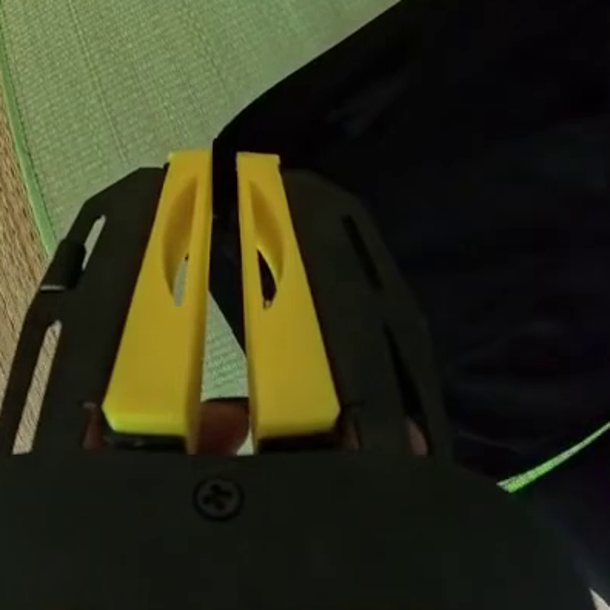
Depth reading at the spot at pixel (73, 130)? It's roughly 417mm from the lens.
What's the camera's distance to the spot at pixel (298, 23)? Looks like 411mm.
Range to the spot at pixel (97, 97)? Roughly 413mm from the viewpoint.
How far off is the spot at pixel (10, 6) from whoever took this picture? Roughly 390mm.
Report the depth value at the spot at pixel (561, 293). About 437mm from the camera.
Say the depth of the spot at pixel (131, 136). Around 421mm.
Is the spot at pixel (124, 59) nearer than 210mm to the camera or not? No
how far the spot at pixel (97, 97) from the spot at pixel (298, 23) Roughly 250mm in a straight line.
